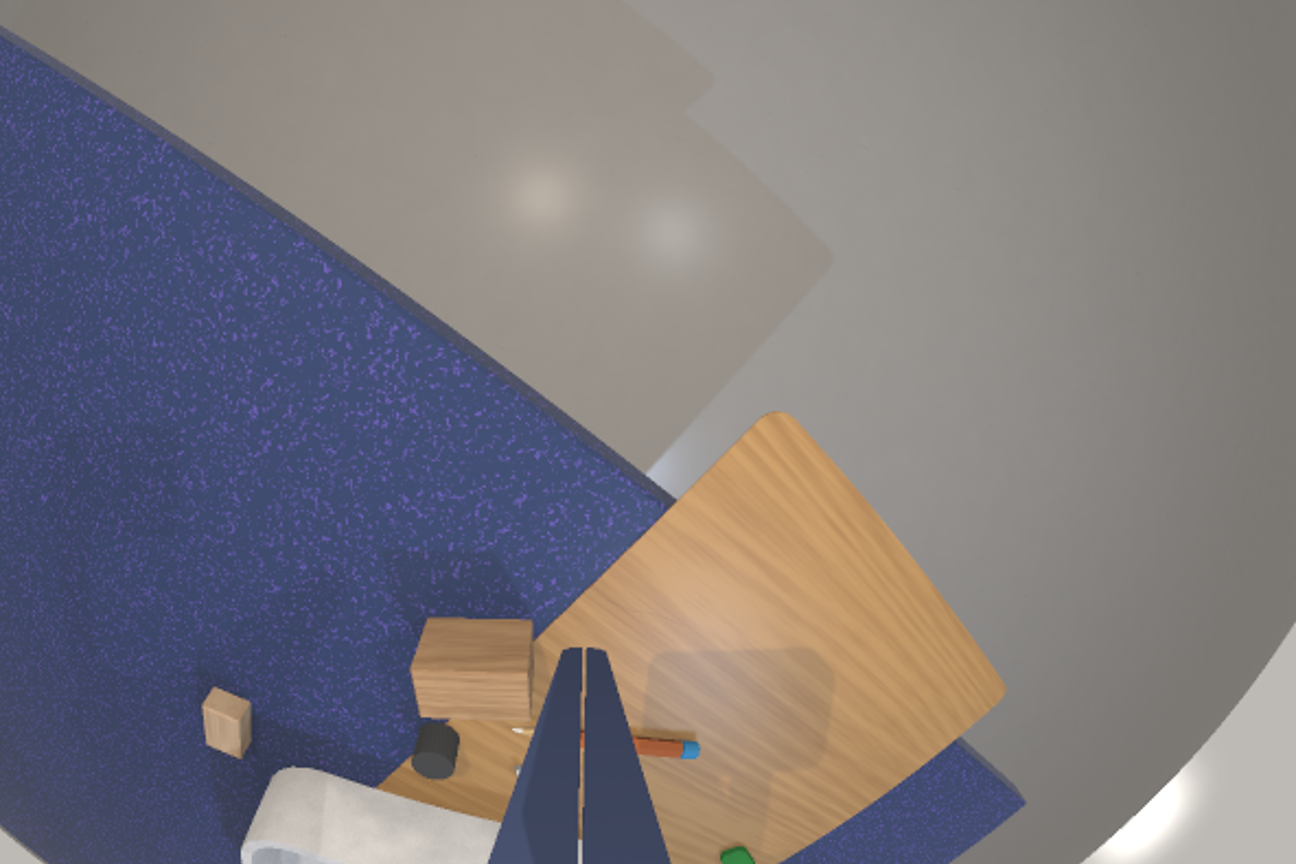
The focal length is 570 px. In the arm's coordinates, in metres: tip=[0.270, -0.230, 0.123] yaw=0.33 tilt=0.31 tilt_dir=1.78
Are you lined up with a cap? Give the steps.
Cap: pixel (436, 751)
Where the gripper would land: (575, 443)
Gap right in the image ≈ -0.074 m
Gap up in the image ≈ -0.163 m
Image right, in the arm's axes = (cos(yaw), sin(yaw)) = (cos(0.33), sin(0.33)) = (0.946, 0.324)
Image up, in the arm's axes = (-sin(yaw), cos(yaw)) = (-0.324, 0.946)
Move = gap right * image right + gap up * image up = -0.074 * (0.946, 0.324) + (-0.163) * (-0.324, 0.946) = (-0.017, -0.178) m
Target = tip + move = (0.270, -0.230) + (-0.017, -0.178) = (0.253, -0.408) m
Length of the move = sqrt((-0.017)^2 + (-0.178)^2) = 0.179 m
Lined up (within 0.02 m)? 0.179 >= 0.02, so no
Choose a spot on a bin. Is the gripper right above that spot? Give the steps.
Bin: pixel (371, 847)
Where the gripper would land: (575, 443)
Gap right in the image ≈ -0.123 m
Gap up in the image ≈ -0.234 m
Image right, in the arm's axes = (cos(yaw), sin(yaw)) = (cos(0.33), sin(0.33)) = (0.946, 0.324)
Image up, in the arm's axes = (-sin(yaw), cos(yaw)) = (-0.324, 0.946)
Move = gap right * image right + gap up * image up = -0.123 * (0.946, 0.324) + (-0.234) * (-0.324, 0.946) = (-0.041, -0.261) m
Target = tip + move = (0.270, -0.230) + (-0.041, -0.261) = (0.229, -0.491) m
Length of the move = sqrt((-0.041)^2 + (-0.261)^2) = 0.264 m
Lined up (within 0.02 m)? 0.264 >= 0.02, so no
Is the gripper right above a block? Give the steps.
Block: pixel (476, 670)
Where the gripper would land: (575, 443)
Gap right in the image ≈ -0.043 m
Gap up in the image ≈ -0.088 m
Image right, in the arm's axes = (cos(yaw), sin(yaw)) = (cos(0.33), sin(0.33)) = (0.946, 0.324)
Image up, in the arm's axes = (-sin(yaw), cos(yaw)) = (-0.324, 0.946)
Move = gap right * image right + gap up * image up = -0.043 * (0.946, 0.324) + (-0.088) * (-0.324, 0.946) = (-0.012, -0.097) m
Target = tip + move = (0.270, -0.230) + (-0.012, -0.097) = (0.258, -0.327) m
Length of the move = sqrt((-0.012)^2 + (-0.097)^2) = 0.098 m
Lined up (within 0.02 m)? 0.098 >= 0.02, so no
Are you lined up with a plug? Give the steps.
Plug: pixel (738, 860)
Where the gripper would land: (575, 443)
Gap right in the image ≈ 0.125 m
Gap up in the image ≈ -0.314 m
Image right, in the arm's axes = (cos(yaw), sin(yaw)) = (cos(0.33), sin(0.33)) = (0.946, 0.324)
Image up, in the arm's axes = (-sin(yaw), cos(yaw)) = (-0.324, 0.946)
Move = gap right * image right + gap up * image up = 0.125 * (0.946, 0.324) + (-0.314) * (-0.324, 0.946) = (0.220, -0.257) m
Target = tip + move = (0.270, -0.230) + (0.220, -0.257) = (0.490, -0.487) m
Length of the move = sqrt(0.220^2 + (-0.257)^2) = 0.338 m
Lined up (within 0.02 m)? 0.338 >= 0.02, so no
